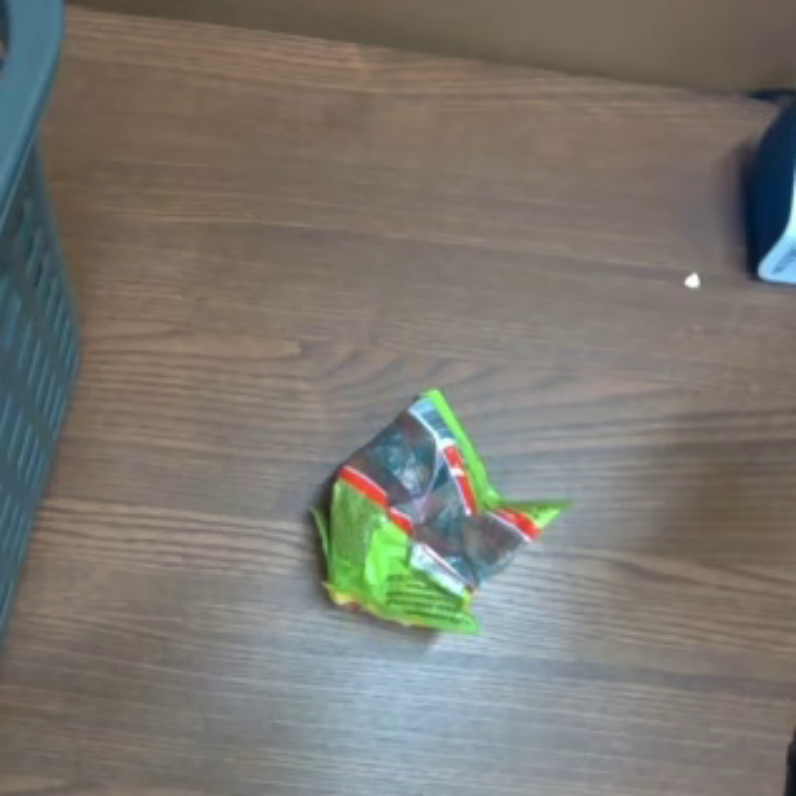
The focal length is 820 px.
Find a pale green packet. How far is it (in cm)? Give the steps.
Location: (424, 530)
Edge pixels: (348, 462), (480, 580)
Size in pixels = √((480 - 348)² + (580 - 462)²) = 177 px
Actual size ≈ 10.6 cm
Distance from the camera = focal length × actual size / size in pixels = 820 × 10.6 / 177 = 49.1 cm
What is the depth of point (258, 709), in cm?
48.7
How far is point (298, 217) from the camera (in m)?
0.581
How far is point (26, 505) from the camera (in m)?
0.449
